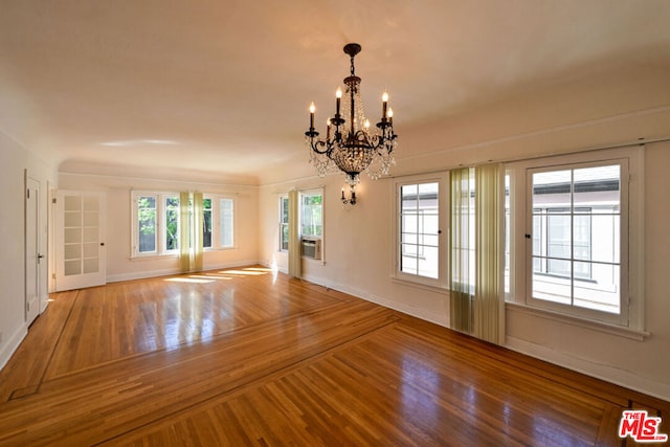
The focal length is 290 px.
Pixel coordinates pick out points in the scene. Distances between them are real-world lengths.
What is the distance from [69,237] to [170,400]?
5394mm

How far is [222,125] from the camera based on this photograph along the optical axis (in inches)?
156

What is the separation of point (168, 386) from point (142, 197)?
18.8 ft

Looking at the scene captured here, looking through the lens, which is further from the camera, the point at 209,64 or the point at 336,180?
the point at 336,180

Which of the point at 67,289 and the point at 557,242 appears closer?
the point at 557,242

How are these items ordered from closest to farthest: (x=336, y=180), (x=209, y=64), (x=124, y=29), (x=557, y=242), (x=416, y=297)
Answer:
(x=124, y=29), (x=209, y=64), (x=557, y=242), (x=416, y=297), (x=336, y=180)

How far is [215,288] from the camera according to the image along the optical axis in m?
5.95

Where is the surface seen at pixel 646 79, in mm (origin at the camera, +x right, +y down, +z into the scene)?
(2668, -1238, 2484)

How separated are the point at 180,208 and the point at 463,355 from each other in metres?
7.01

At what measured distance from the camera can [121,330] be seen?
384cm

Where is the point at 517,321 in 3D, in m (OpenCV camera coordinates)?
(2.08, 1.12, 3.30)

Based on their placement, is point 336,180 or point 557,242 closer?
point 557,242

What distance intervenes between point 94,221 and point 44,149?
2.00 metres

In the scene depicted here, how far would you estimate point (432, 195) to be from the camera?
4.13 meters

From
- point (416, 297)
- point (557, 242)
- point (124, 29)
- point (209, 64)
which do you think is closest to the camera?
point (124, 29)

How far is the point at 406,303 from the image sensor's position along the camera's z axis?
4.48 metres

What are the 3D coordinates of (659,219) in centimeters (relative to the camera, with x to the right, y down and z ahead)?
(276, -4, 247)

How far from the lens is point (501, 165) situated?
3.35m

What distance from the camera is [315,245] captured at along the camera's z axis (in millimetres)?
6324

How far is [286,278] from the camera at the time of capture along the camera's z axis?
6812 mm

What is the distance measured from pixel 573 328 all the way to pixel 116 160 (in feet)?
26.5

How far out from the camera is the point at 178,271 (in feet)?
24.3

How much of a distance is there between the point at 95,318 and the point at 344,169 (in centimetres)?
446
